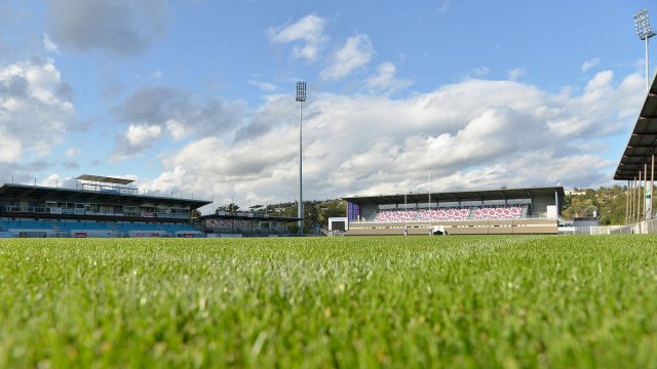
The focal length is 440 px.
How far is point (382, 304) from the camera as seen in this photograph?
1859 millimetres

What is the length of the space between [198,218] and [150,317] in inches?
2498

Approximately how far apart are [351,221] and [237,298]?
67561mm

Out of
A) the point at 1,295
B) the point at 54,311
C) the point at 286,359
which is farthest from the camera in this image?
the point at 1,295

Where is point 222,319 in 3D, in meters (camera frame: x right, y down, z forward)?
(-0.40, 0.50, 1.63)

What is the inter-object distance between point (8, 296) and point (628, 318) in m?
2.69

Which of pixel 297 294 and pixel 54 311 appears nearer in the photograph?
pixel 54 311

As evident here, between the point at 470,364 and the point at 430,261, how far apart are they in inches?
131

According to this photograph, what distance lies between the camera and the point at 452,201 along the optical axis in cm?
6506

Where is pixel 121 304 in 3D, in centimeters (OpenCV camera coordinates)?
(-90, 52, 189)

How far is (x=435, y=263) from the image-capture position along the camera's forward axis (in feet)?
13.0

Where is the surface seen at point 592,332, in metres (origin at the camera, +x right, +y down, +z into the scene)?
(0.85, 0.47, 1.40)

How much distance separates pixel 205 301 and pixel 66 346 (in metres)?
0.68

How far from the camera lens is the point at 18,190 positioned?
4509 cm

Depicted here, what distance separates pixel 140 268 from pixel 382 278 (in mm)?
2047

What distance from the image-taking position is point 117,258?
4770 mm

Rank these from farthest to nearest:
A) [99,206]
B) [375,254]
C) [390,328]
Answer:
[99,206], [375,254], [390,328]

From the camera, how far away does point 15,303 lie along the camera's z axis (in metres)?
1.97

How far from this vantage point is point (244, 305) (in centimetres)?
188

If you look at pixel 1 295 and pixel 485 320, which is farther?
pixel 1 295

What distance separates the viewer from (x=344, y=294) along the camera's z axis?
2135 mm

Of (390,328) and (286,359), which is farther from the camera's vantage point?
(390,328)

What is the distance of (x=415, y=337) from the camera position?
4.40 ft
